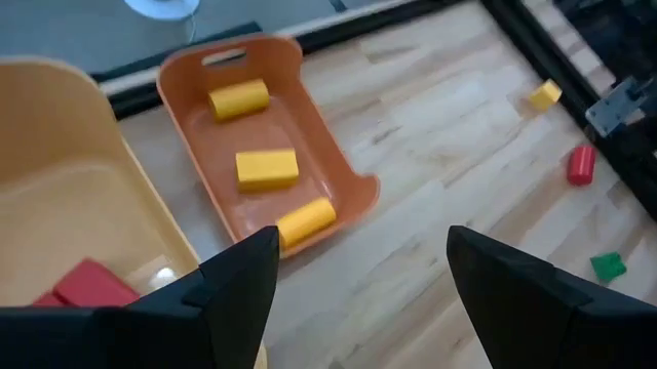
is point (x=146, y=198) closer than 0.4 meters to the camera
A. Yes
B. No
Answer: A
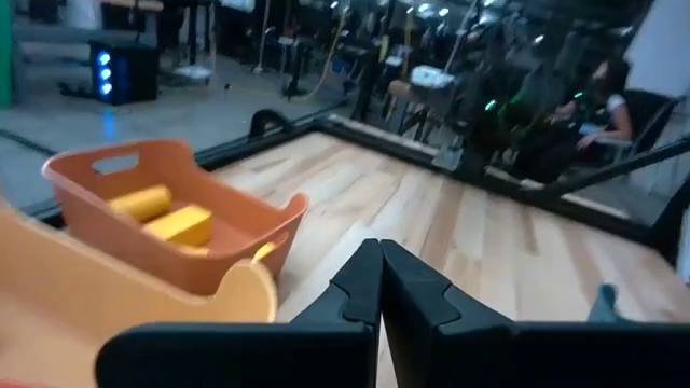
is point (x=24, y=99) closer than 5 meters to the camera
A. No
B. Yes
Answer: B
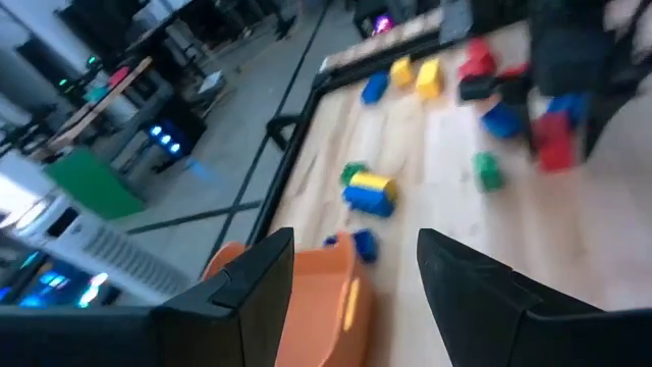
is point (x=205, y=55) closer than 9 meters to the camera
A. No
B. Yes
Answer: B
